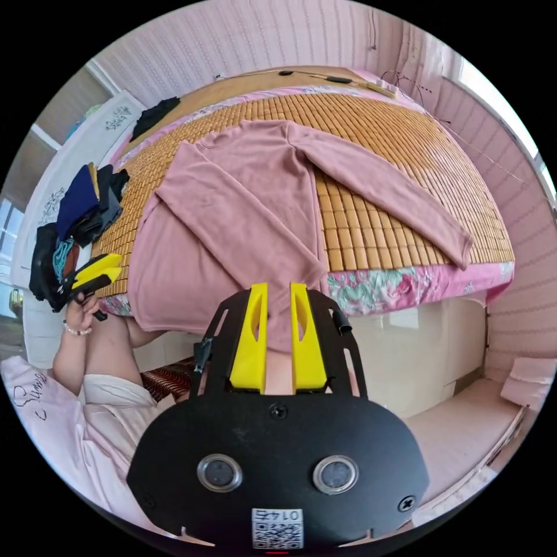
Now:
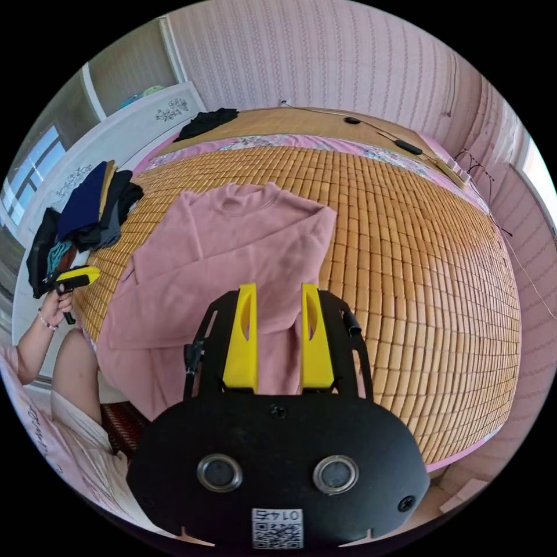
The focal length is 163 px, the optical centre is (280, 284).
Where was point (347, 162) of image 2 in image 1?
[291, 100]
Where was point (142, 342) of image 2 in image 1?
[179, 239]
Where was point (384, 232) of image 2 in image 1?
[330, 126]
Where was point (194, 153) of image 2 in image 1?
[160, 135]
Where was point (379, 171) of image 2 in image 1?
[317, 99]
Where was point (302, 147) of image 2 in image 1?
[253, 100]
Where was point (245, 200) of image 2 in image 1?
[230, 133]
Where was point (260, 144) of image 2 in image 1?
[217, 108]
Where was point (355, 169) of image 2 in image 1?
[299, 102]
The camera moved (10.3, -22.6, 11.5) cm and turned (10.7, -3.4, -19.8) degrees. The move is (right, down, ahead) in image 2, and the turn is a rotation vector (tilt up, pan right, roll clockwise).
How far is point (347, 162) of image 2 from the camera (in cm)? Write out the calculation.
Match in image 1: (291, 100)
Lens distortion: too large to triangulate
Depth by eye: about 42.4 cm
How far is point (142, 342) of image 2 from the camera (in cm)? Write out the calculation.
Match in image 1: (179, 239)
Lens distortion: too large to triangulate
Depth by eye: about 24.7 cm
